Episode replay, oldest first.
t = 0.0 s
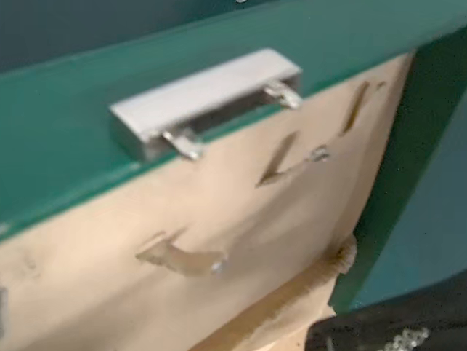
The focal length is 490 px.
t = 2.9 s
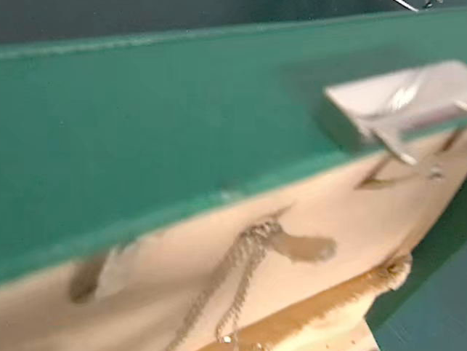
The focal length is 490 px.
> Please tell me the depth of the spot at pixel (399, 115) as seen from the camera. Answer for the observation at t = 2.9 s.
about 0.09 m
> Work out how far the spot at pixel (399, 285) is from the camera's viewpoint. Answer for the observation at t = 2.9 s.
about 0.21 m
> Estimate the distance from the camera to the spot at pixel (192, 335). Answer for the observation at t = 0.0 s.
about 0.17 m
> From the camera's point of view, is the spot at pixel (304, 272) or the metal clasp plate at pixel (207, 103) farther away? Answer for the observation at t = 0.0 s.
the spot at pixel (304, 272)
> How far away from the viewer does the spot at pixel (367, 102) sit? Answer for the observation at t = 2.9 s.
about 0.09 m
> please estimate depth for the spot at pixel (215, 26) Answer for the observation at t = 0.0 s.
about 0.10 m
